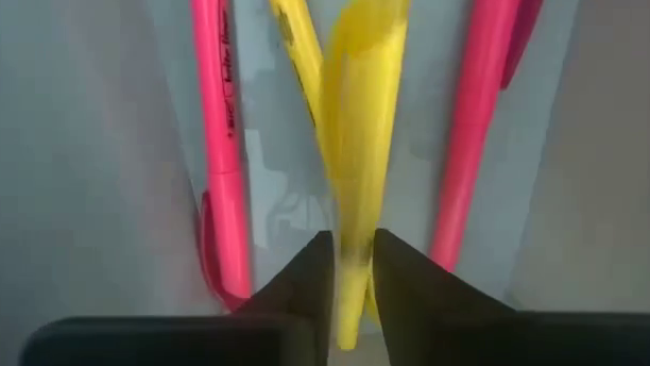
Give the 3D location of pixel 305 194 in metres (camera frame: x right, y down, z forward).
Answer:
(-0.007, 0.004, 0.124)

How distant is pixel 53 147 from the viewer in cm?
11.6

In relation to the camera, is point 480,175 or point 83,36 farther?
point 480,175

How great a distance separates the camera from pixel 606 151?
10.1cm

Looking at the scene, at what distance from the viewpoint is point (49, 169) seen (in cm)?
12.0

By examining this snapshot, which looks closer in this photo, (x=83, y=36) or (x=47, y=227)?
(x=83, y=36)

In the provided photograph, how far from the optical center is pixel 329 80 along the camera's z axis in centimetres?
9.1

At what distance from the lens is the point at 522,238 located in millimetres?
134

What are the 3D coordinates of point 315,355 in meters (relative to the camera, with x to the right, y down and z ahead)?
(-0.002, 0.030, 0.059)

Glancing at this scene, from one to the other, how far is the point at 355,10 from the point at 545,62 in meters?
0.063

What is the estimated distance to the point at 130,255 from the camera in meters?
0.137

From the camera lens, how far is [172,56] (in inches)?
4.06

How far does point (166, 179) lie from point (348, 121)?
0.233ft

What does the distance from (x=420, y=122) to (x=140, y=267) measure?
123mm

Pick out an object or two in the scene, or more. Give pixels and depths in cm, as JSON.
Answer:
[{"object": "yellow marker", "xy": [358, 140], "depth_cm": 9.1}]

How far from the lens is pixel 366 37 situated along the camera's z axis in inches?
3.19

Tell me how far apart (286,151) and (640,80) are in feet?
0.331
